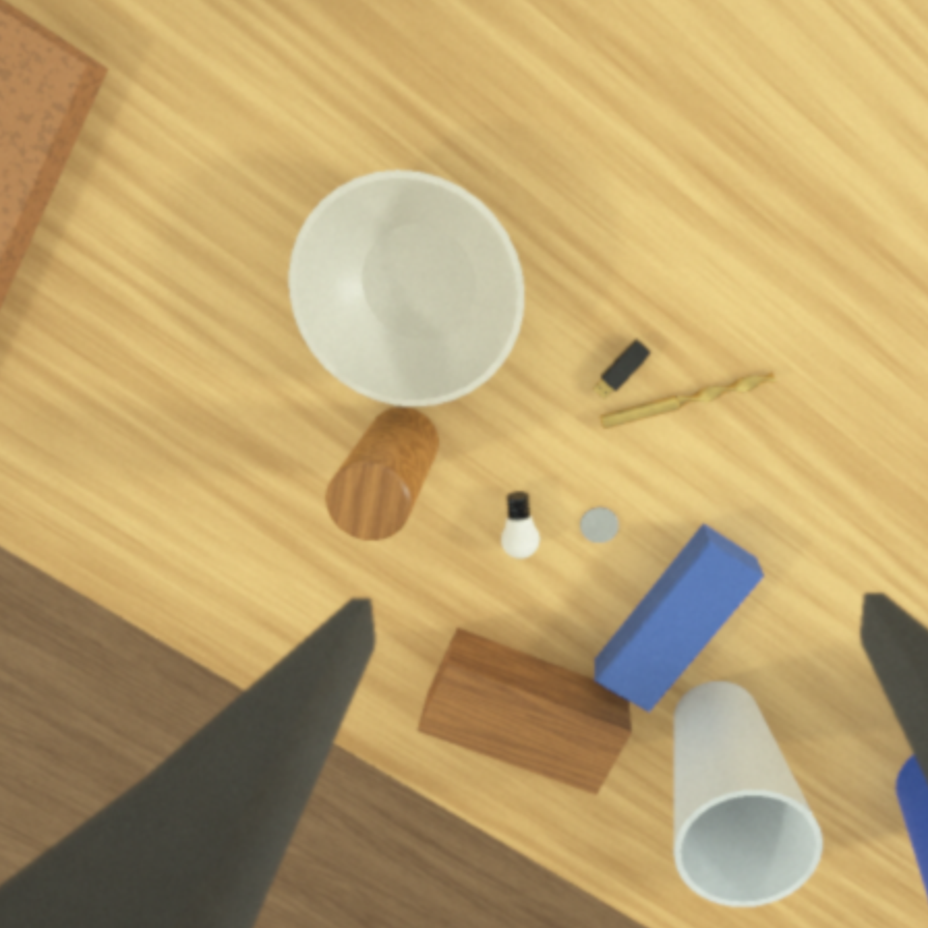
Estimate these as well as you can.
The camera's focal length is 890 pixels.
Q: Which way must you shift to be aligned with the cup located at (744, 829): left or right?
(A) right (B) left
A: (A) right
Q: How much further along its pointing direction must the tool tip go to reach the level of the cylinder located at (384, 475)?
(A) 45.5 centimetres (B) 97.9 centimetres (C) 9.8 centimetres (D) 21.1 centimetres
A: (D) 21.1 centimetres
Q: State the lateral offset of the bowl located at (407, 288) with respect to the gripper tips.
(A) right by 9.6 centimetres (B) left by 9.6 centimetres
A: (B) left by 9.6 centimetres
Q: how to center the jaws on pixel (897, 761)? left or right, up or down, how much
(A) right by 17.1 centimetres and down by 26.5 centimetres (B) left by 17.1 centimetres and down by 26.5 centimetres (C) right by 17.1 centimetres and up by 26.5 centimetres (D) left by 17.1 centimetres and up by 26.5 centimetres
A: (A) right by 17.1 centimetres and down by 26.5 centimetres
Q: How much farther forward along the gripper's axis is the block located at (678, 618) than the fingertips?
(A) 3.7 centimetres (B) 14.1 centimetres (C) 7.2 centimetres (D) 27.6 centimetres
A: (D) 27.6 centimetres
